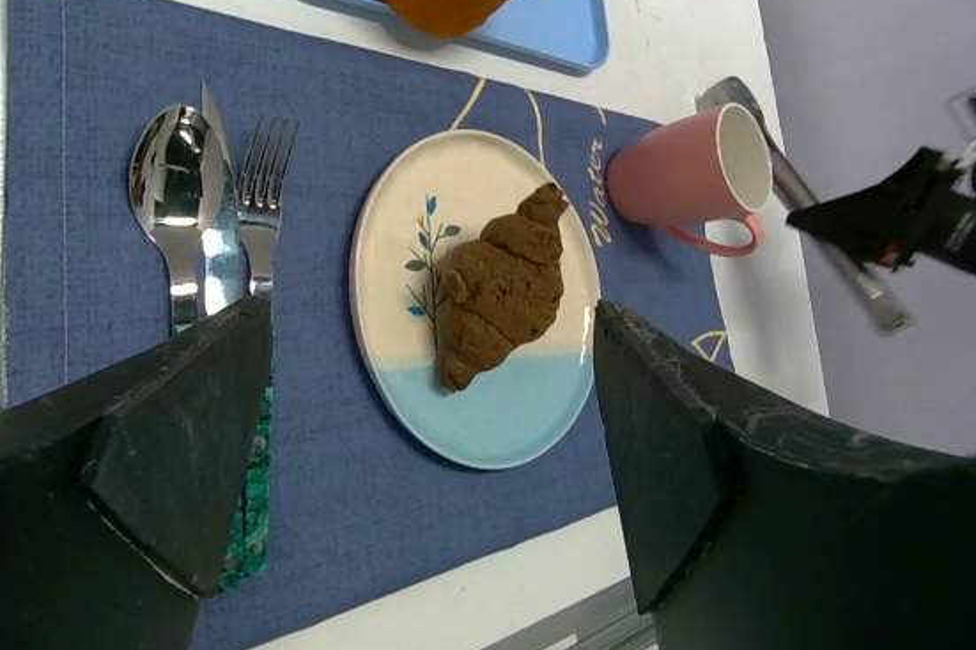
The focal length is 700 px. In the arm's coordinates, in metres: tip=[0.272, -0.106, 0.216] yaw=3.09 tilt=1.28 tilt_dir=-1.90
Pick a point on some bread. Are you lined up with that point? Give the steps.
Bread: pixel (505, 287)
Where the gripper would land if lowered straight down: (123, 375)
Error right in the picture: about 0.172 m
Error up in the picture: about 0.055 m
Picture right, in the arm's axes = (cos(yaw), sin(yaw)) = (cos(3.09), sin(3.09)) = (-0.999, 0.052)
Picture up, in the arm's axes = (-sin(yaw), cos(yaw)) = (-0.052, -0.999)
Move = error right * picture right + error up * picture up = 0.172 * (-0.999, 0.052) + 0.055 * (-0.052, -0.999) = (-0.175, -0.046) m
New position = tip + move = (0.272, -0.106) + (-0.175, -0.046) = (0.097, -0.152) m
Distance to move = sqrt((-0.175)^2 + (-0.046)^2) = 0.181 m
Lined up (within 0.02 m)? 0.181 >= 0.02, so no
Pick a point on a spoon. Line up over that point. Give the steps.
Spoon: pixel (169, 186)
Where the gripper would land if lowered straight down: (123, 375)
Error right in the picture: about 0.002 m
Error up in the picture: about 0.079 m
Picture right, in the arm's axes = (cos(yaw), sin(yaw)) = (cos(3.09), sin(3.09)) = (-0.999, 0.052)
Picture up, in the arm's axes = (-sin(yaw), cos(yaw)) = (-0.052, -0.999)
Move = error right * picture right + error up * picture up = 0.002 * (-0.999, 0.052) + 0.079 * (-0.052, -0.999) = (-0.006, -0.079) m
New position = tip + move = (0.272, -0.106) + (-0.006, -0.079) = (0.266, -0.185) m
Distance to move = sqrt((-0.006)^2 + (-0.079)^2) = 0.079 m
Lined up to begin with (within 0.02 m)? 0.079 >= 0.02, so no
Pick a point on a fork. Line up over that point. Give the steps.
Fork: pixel (261, 186)
Where the gripper would land if lowered straight down: (123, 375)
Error right in the picture: about 0.051 m
Error up in the picture: about 0.096 m
Picture right, in the arm's axes = (cos(yaw), sin(yaw)) = (cos(3.09), sin(3.09)) = (-0.999, 0.052)
Picture up, in the arm's axes = (-sin(yaw), cos(yaw)) = (-0.052, -0.999)
Move = error right * picture right + error up * picture up = 0.051 * (-0.999, 0.052) + 0.096 * (-0.052, -0.999) = (-0.056, -0.093) m
New position = tip + move = (0.272, -0.106) + (-0.056, -0.093) = (0.216, -0.199) m
Distance to move = sqrt((-0.056)^2 + (-0.093)^2) = 0.109 m
Lined up to begin with (within 0.02 m)? 0.109 >= 0.02, so no
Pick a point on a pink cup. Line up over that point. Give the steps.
Pink cup: pixel (689, 167)
Where the gripper would land if lowered straight down: (123, 375)
Error right in the picture: about 0.333 m
Error up in the picture: about 0.161 m
Picture right, in the arm's axes = (cos(yaw), sin(yaw)) = (cos(3.09), sin(3.09)) = (-0.999, 0.052)
Picture up, in the arm's axes = (-sin(yaw), cos(yaw)) = (-0.052, -0.999)
Move = error right * picture right + error up * picture up = 0.333 * (-0.999, 0.052) + 0.161 * (-0.052, -0.999) = (-0.341, -0.144) m
New position = tip + move = (0.272, -0.106) + (-0.341, -0.144) = (-0.069, -0.250) m
Distance to move = sqrt((-0.341)^2 + (-0.144)^2) = 0.370 m
Lined up to begin with (within 0.02 m)? 0.370 >= 0.02, so no
